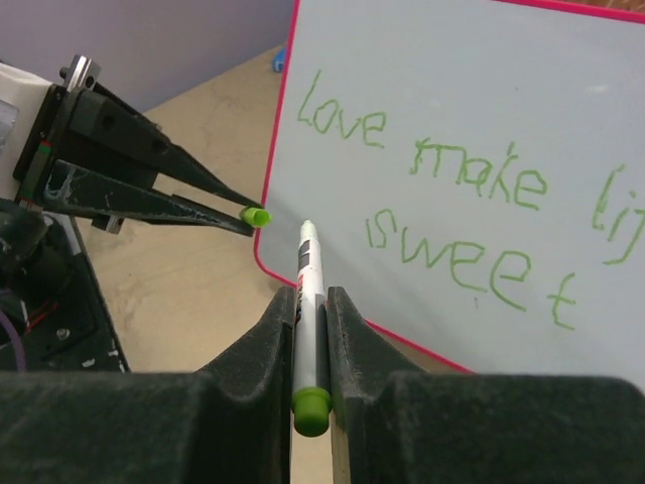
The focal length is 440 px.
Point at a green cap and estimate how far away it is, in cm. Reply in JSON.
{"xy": [310, 400], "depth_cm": 9.6}
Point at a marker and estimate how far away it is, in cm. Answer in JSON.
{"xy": [310, 367], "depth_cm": 10.6}
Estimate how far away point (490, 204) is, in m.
0.34
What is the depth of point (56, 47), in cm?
62.7
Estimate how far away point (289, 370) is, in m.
0.10
